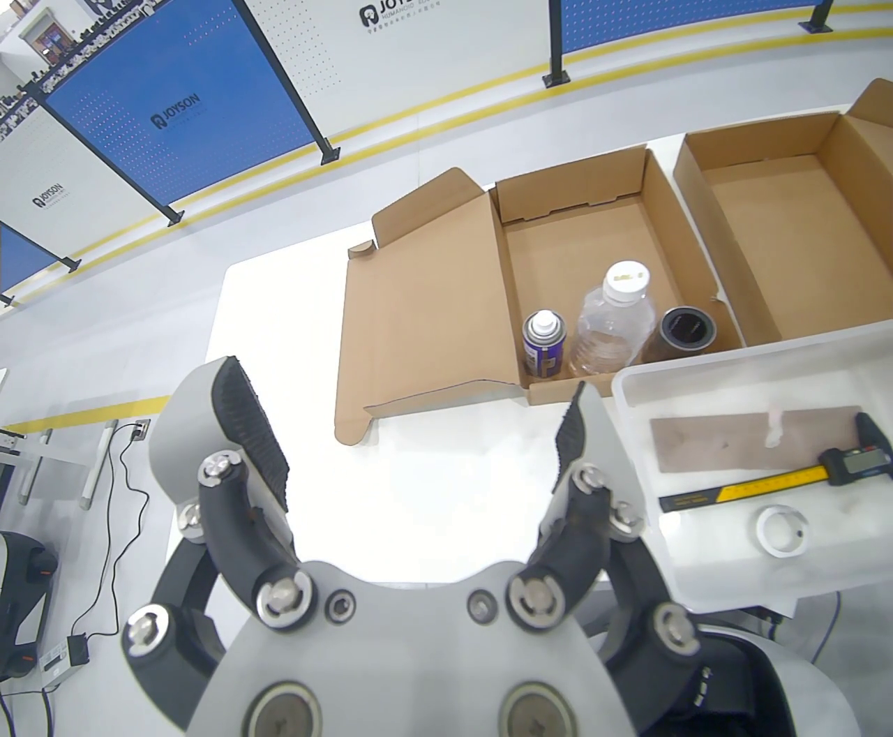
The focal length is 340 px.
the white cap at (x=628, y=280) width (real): 3.1 cm
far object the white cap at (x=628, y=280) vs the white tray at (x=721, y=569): The white tray
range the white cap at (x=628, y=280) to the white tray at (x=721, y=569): 29.7 cm
